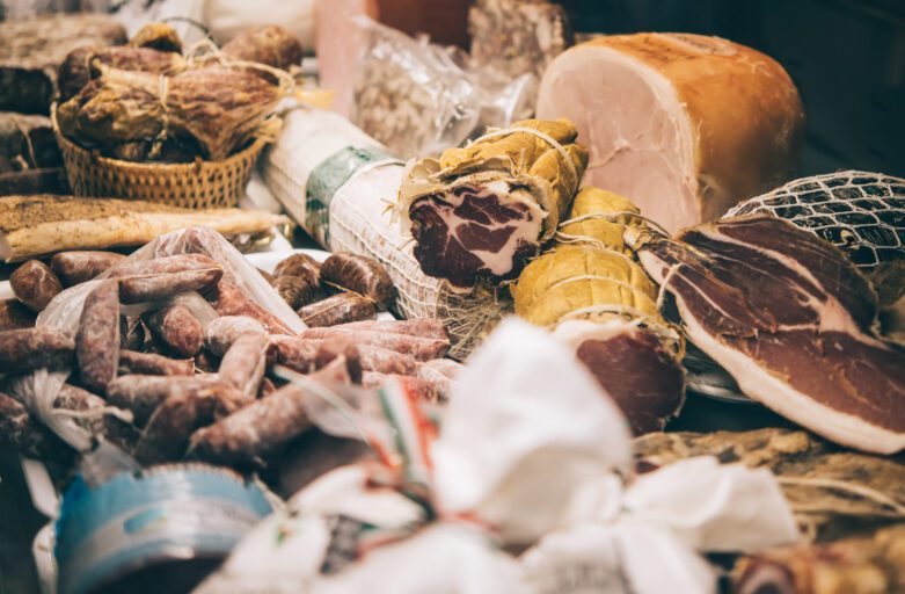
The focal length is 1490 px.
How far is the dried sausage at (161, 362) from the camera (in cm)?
108.1
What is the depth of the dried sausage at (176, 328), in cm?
112.0
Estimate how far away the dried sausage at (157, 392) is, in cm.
102.5
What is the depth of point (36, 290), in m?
1.176
